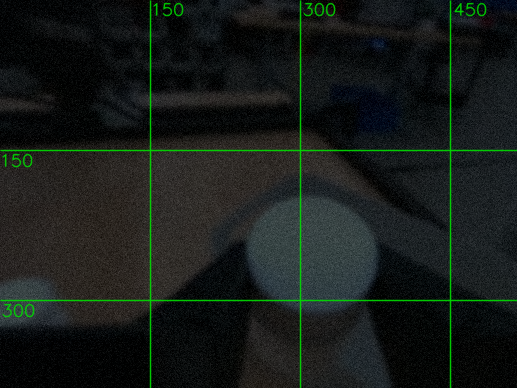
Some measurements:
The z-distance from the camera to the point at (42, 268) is 30.2 centimeters.
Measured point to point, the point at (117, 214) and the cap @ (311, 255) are 32.6 centimeters apart.
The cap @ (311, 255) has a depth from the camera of 8.6 centimeters.
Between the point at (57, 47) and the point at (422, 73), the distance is 355.2 centimeters.
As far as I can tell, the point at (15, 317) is 18.6 centimeters from the camera.
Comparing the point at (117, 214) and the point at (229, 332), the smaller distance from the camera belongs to the point at (229, 332).
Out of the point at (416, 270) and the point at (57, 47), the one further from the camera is the point at (57, 47).
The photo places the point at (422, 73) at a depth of 322.4 centimeters.
